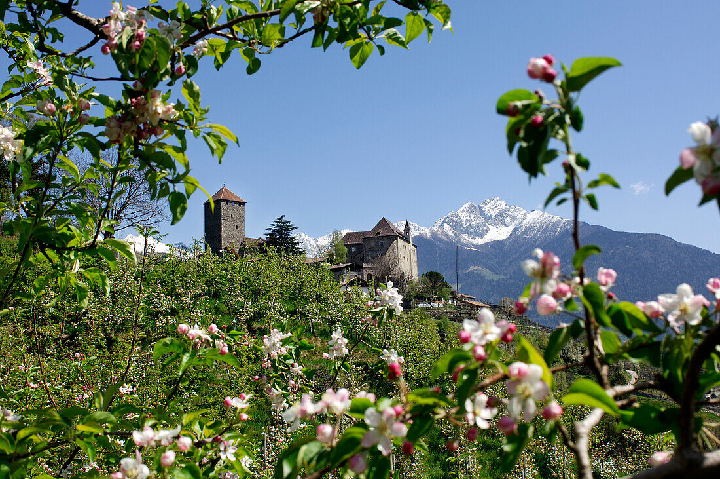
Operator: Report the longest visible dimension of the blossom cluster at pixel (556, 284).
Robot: 91 millimetres
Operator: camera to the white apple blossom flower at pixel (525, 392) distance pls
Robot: 436 millimetres
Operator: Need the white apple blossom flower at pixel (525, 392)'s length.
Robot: 50 millimetres
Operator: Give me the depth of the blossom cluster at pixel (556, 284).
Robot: 442 millimetres
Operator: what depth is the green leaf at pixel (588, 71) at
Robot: 432 millimetres
